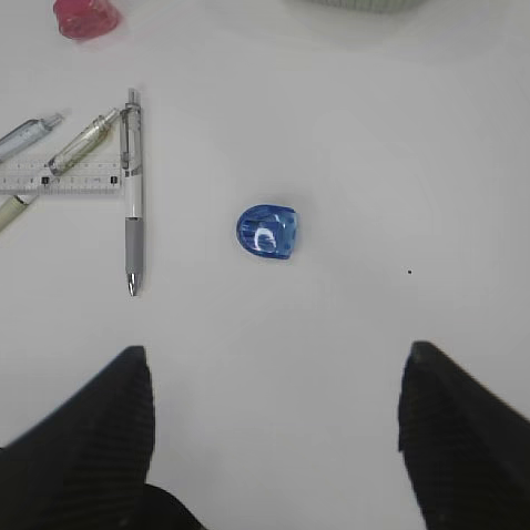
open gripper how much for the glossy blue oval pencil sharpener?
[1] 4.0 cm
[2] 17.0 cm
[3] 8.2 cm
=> 1
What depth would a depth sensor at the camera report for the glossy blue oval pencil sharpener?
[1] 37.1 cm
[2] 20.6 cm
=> 1
